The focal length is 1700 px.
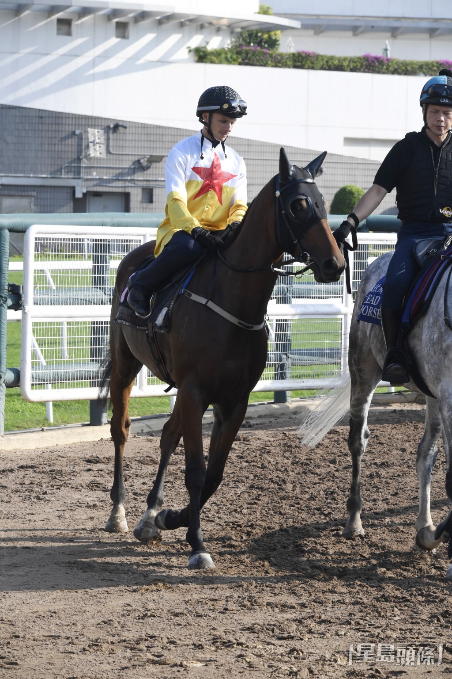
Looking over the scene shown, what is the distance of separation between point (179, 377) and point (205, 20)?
5594 cm

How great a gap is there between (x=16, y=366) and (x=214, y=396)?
37.7ft

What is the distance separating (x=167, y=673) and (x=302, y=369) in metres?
12.1

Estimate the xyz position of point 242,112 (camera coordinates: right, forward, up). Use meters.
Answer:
(0.10, 9.83, 1.31)

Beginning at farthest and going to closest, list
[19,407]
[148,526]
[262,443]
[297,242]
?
1. [19,407]
2. [262,443]
3. [148,526]
4. [297,242]

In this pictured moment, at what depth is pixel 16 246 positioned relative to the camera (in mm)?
24812

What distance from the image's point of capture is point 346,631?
285 inches

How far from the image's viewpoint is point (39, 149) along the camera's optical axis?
55.7m

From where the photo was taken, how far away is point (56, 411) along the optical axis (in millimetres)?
18547

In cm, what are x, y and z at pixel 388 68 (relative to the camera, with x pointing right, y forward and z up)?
(629, 6606, 1049)

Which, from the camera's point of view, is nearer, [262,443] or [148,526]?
[148,526]

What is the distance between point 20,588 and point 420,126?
190ft

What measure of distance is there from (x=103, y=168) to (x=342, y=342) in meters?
39.4

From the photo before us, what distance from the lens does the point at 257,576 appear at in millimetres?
8992

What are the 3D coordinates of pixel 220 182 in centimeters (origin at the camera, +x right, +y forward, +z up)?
(-4, 1014, 93)

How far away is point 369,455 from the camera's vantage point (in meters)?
14.7

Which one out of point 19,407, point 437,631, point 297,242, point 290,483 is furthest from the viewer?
point 19,407

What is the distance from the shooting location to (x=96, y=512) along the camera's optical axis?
11.6m

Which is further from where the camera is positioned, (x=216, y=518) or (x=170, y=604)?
(x=216, y=518)

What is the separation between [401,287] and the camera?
9.29 meters

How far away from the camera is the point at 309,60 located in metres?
63.3

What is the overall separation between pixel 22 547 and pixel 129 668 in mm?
3615
